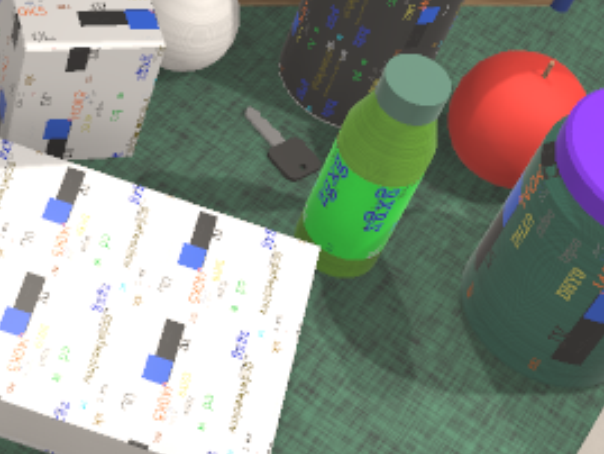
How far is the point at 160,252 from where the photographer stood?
71.4cm

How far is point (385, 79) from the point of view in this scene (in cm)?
69.1

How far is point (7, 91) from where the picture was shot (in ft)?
2.403

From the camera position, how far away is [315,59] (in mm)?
803

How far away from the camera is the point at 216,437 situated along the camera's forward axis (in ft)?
2.181

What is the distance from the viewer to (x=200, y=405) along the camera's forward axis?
26.45 inches

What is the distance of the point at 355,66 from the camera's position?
0.792 metres
